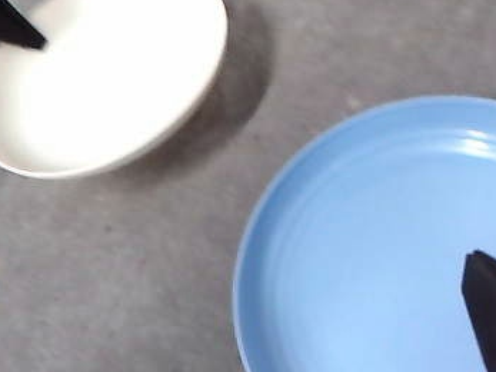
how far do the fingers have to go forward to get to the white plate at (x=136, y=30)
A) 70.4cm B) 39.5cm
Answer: B)
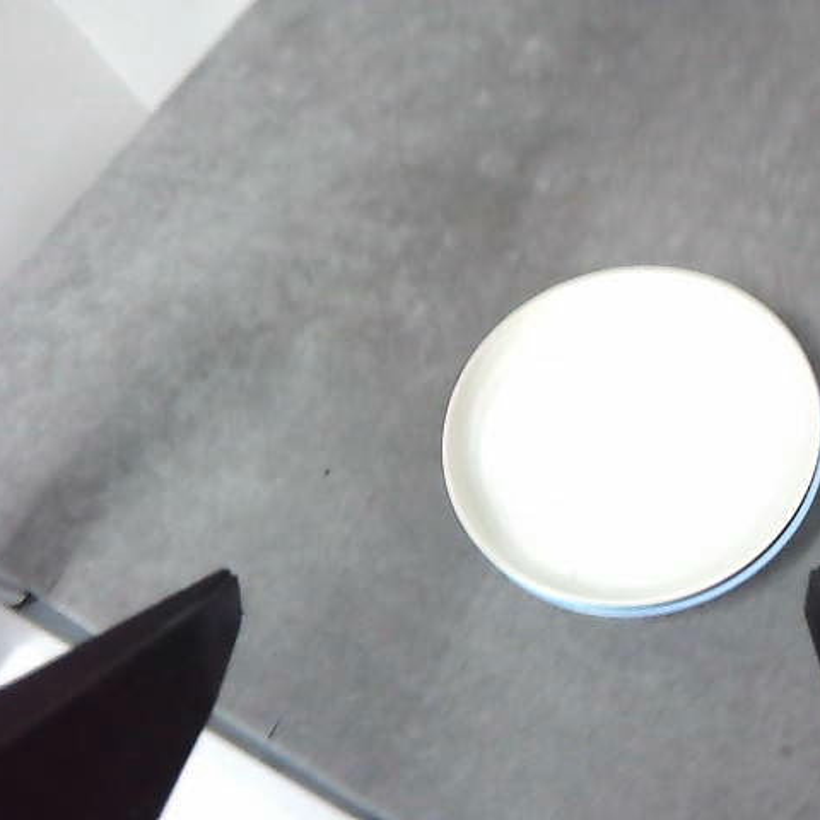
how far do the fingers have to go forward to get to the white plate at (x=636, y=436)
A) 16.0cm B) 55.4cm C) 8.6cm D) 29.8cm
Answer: D)
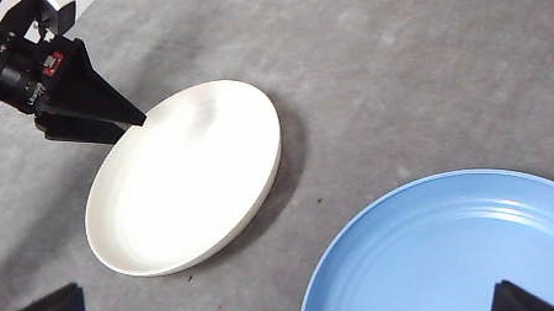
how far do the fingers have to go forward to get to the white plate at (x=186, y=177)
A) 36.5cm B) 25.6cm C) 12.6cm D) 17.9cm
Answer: A)
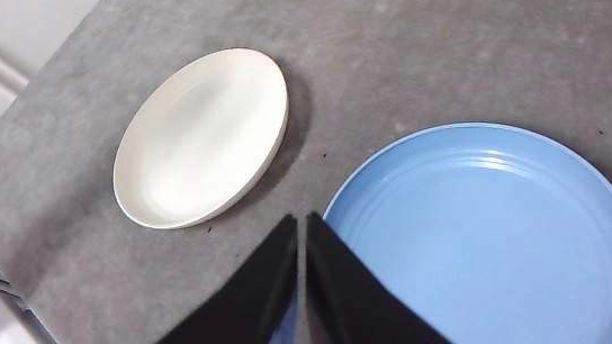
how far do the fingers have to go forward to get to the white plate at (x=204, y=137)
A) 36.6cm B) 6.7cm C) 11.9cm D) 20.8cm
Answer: A)
